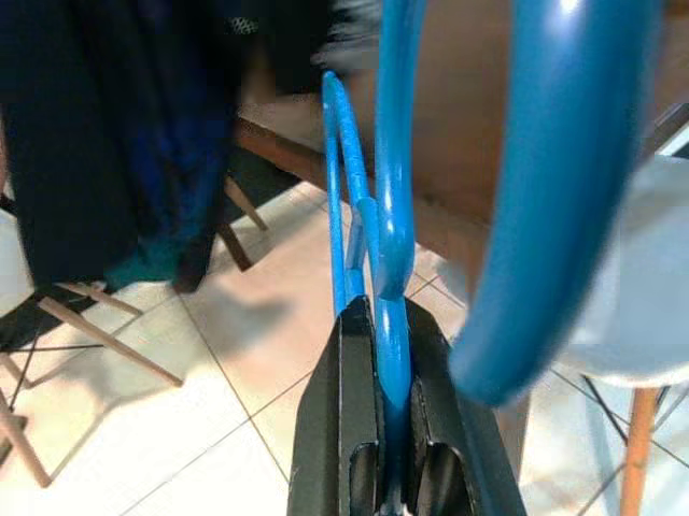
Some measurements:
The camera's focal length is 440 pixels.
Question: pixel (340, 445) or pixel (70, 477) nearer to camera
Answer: pixel (340, 445)

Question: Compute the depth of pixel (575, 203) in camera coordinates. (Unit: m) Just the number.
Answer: 0.06

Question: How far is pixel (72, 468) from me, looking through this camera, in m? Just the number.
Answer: 1.07

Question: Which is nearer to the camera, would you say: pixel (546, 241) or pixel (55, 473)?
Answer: pixel (546, 241)

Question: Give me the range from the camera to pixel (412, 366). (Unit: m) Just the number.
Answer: 0.08

